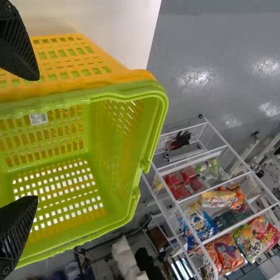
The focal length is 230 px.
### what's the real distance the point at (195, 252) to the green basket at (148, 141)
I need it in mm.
Roughly 1439 mm.

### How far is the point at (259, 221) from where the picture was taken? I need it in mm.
Roughly 1690 mm.

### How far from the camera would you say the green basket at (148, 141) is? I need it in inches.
Roughly 11.7 in.

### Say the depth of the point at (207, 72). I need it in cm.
Roughly 173.3 cm.

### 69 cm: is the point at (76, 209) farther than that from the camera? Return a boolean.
False

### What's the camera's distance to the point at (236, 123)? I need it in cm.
Roughly 263.3 cm.

